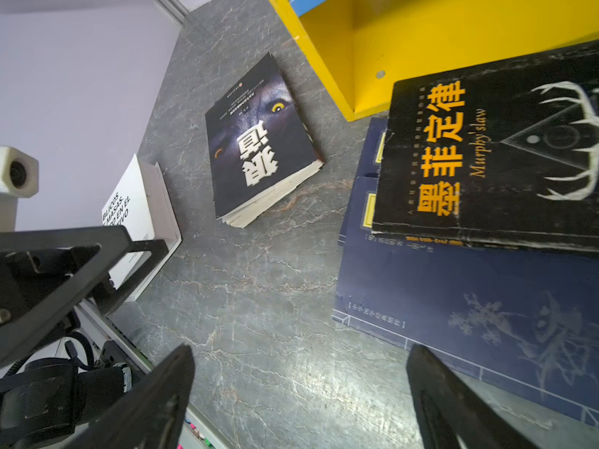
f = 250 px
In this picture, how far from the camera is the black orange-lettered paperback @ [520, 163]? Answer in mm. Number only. 175
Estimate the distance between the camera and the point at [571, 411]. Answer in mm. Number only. 156
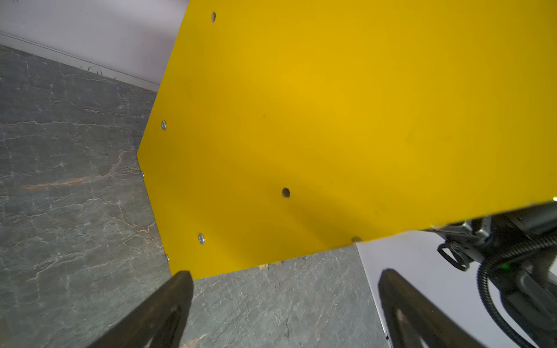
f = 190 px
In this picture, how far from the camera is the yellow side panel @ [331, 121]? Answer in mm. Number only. 92
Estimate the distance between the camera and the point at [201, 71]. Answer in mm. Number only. 160
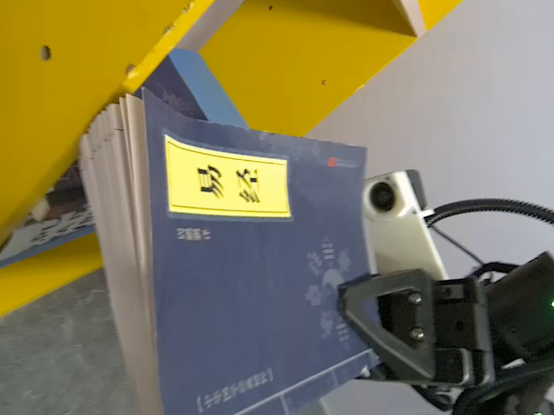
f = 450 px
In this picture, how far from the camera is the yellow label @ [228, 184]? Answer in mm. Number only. 210
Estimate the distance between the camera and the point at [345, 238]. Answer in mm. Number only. 287
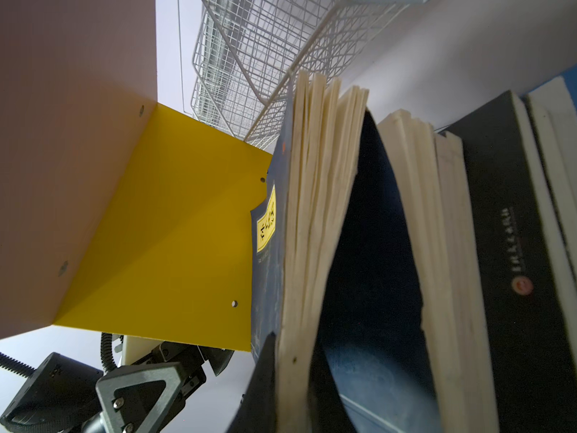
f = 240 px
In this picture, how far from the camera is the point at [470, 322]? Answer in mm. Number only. 95
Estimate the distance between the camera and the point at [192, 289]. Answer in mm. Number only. 223
